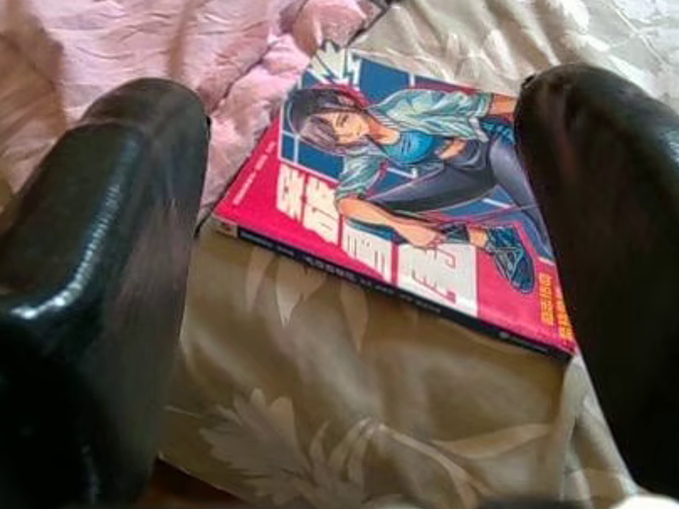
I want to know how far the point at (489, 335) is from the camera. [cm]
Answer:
34.7 centimetres
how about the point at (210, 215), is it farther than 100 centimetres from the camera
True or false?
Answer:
False
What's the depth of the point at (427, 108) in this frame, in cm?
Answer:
41.7 centimetres
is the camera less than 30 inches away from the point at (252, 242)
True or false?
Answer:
True
